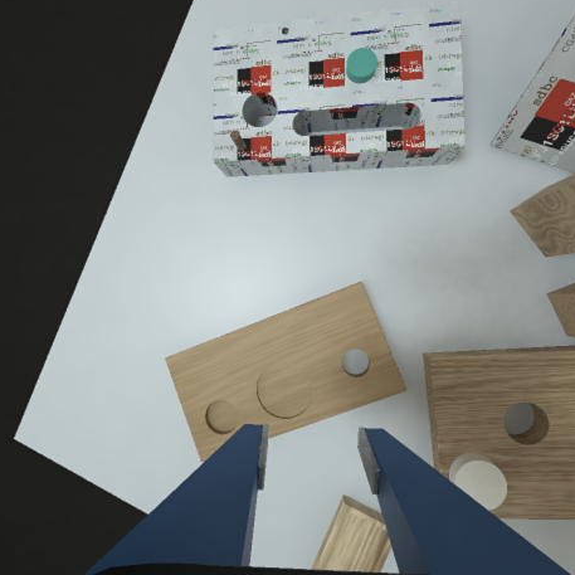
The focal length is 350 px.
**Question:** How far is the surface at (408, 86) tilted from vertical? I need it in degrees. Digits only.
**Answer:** 90

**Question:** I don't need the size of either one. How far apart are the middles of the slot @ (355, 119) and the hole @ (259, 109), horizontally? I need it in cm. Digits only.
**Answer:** 6.8

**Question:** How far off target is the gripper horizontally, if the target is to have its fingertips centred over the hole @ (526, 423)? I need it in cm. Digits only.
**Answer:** 14.1

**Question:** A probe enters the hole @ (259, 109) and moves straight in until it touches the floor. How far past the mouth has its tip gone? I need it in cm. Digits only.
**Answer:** 3.3

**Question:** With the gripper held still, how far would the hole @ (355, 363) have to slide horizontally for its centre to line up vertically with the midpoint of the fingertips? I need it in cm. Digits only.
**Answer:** 2.6

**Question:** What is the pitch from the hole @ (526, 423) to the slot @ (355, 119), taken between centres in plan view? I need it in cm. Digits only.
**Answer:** 23.4

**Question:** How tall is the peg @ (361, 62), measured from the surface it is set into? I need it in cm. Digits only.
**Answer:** 0.8

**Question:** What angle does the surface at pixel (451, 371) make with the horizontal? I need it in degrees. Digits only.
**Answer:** 0

